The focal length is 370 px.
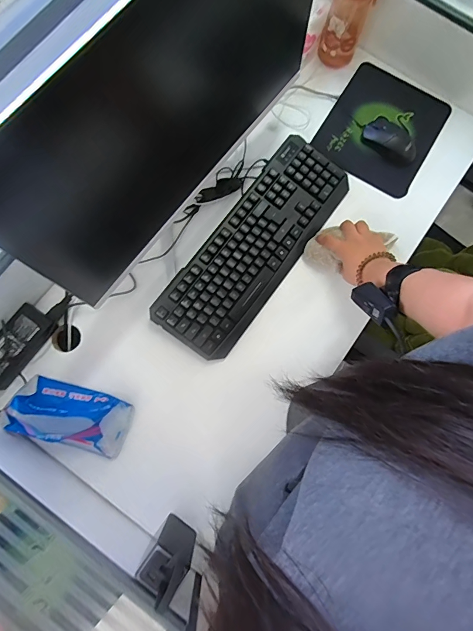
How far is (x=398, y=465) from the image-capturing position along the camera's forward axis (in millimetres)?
215

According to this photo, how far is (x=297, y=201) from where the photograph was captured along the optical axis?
0.686 metres

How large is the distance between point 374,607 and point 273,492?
0.204 meters

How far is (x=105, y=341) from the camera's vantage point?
65.8 cm

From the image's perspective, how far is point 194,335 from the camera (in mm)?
630

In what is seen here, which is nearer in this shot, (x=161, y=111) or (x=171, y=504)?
(x=171, y=504)

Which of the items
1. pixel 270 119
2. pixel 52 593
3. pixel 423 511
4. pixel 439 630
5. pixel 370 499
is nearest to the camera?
pixel 439 630

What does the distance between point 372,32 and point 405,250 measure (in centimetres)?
46.0

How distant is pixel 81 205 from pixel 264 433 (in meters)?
0.616

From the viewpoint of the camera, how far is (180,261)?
68.3 cm

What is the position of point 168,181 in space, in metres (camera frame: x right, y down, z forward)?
(-0.161, -0.318, 0.876)

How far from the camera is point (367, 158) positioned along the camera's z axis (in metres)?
0.745

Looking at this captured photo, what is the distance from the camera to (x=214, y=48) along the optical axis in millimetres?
743

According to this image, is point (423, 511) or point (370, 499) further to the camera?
point (370, 499)

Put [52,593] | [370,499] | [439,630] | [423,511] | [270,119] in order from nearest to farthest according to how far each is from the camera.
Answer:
[439,630]
[423,511]
[370,499]
[52,593]
[270,119]

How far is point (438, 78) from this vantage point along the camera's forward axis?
770 millimetres

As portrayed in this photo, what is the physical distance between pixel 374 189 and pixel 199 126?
408 millimetres

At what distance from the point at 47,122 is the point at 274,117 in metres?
0.457

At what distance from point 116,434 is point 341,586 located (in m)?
0.480

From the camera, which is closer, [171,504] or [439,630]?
[439,630]

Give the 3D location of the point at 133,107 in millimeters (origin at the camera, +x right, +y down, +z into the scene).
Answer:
(-218, -441, 787)

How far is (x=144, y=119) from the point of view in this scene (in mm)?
804

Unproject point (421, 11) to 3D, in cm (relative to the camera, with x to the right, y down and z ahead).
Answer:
(34.1, -56.0, 68.4)
